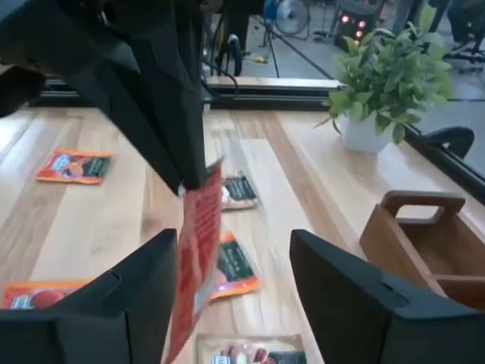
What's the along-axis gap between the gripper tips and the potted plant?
Looks like 31.3 cm.
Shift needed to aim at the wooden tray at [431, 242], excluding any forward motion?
Jog 20.6 cm to the right and 10.5 cm down.
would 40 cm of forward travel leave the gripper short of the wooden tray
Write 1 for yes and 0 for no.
0
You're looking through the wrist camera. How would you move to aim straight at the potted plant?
I'd say 21.7 cm to the right and 3.8 cm up.
